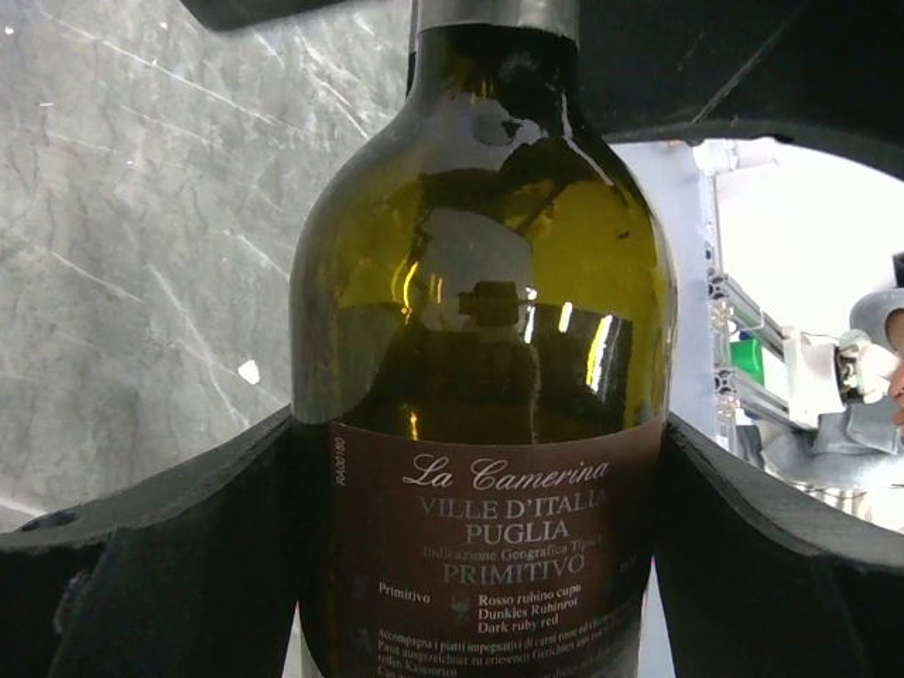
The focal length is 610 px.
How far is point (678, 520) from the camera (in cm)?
11.2
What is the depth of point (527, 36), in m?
0.099
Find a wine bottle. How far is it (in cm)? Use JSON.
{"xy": [482, 286], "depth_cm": 8.8}
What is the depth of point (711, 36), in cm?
11.7
